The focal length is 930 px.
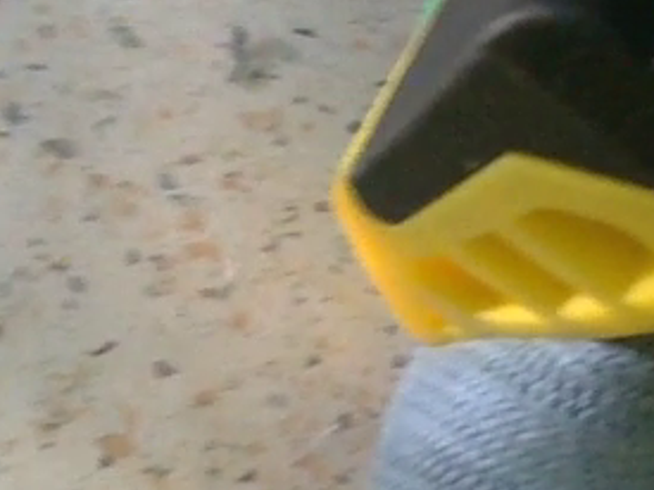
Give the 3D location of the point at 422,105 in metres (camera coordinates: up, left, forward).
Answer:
(0.008, -0.006, 0.057)

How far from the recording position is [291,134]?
5.32 inches

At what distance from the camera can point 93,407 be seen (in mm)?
119

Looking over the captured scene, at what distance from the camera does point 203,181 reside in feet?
0.431

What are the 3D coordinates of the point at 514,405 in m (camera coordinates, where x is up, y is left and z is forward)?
(-0.015, -0.017, 0.084)

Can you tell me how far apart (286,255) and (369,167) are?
0.062 meters

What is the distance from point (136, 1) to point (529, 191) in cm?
9.7

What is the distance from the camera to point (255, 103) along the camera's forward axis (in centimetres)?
13.6

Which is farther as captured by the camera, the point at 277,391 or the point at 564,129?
the point at 277,391

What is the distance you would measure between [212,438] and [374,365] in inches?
0.89

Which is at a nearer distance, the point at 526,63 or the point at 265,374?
the point at 526,63

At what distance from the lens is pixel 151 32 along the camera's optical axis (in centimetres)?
13.9

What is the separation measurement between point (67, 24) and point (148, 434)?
5.9 cm

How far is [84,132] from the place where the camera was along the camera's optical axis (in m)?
0.132

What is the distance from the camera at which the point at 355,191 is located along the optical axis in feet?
0.239

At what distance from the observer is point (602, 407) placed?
0.079 m

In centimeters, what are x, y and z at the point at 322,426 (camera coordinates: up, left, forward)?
(-2.3, 0.0, 12.1)

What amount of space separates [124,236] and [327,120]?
0.032 meters

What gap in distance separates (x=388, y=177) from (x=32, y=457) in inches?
2.78

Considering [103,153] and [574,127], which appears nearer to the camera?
[574,127]

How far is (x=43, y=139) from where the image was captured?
13.2cm
